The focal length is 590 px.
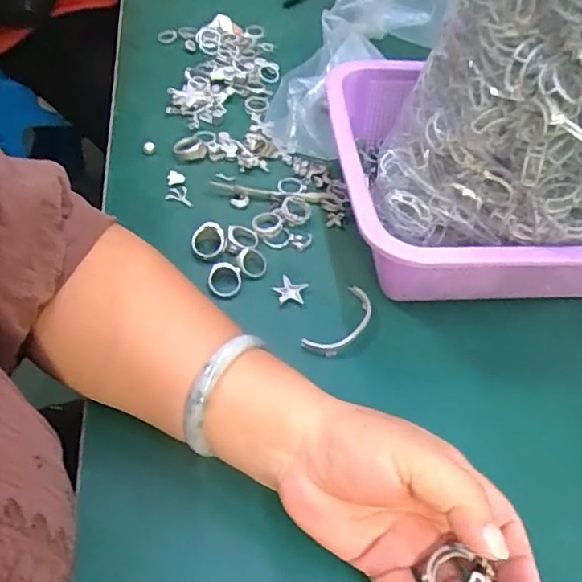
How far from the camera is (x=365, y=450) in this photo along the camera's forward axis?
257mm

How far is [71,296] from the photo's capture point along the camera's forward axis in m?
0.324

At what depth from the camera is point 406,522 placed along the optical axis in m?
0.287

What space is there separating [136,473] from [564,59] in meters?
0.310

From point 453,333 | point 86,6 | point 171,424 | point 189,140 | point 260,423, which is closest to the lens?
point 260,423

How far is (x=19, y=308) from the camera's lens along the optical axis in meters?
0.294

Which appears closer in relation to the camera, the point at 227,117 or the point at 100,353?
the point at 100,353

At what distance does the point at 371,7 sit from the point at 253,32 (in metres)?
0.127

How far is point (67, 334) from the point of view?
12.78 inches

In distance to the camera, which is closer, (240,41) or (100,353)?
(100,353)

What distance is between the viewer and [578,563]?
32.5 cm

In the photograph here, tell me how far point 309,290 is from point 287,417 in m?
0.157

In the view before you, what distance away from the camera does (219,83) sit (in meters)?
0.577

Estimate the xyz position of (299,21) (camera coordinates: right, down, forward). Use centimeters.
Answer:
(1.0, -31.0, 68.3)

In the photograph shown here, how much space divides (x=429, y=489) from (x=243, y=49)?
1.666 feet

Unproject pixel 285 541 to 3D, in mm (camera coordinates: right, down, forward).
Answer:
(-3, 133, 316)

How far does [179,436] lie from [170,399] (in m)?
0.025

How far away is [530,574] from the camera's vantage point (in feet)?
0.818

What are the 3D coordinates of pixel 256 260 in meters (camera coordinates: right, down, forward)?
(-0.025, -0.022, 0.440)

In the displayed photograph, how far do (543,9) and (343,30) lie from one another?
0.934 ft

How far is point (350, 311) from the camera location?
419 millimetres

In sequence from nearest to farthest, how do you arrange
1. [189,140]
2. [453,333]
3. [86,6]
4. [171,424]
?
[171,424] < [453,333] < [189,140] < [86,6]

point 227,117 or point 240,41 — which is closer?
point 227,117
